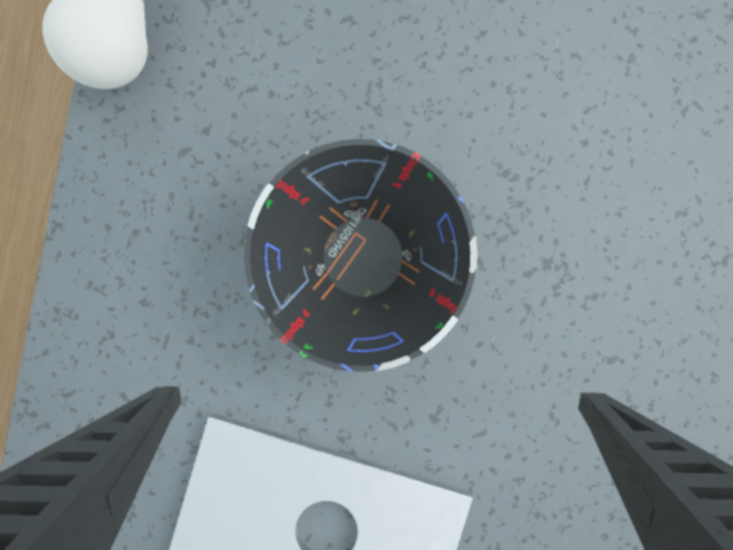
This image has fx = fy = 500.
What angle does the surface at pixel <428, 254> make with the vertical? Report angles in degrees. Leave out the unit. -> 29
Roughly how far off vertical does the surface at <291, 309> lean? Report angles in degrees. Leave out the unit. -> 27
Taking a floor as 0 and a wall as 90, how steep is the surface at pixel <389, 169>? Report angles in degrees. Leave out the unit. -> 63
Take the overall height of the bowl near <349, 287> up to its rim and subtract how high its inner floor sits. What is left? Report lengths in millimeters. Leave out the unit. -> 59
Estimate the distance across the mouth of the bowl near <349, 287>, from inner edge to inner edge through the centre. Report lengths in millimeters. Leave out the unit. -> 111
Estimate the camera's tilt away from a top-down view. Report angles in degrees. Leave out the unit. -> 2
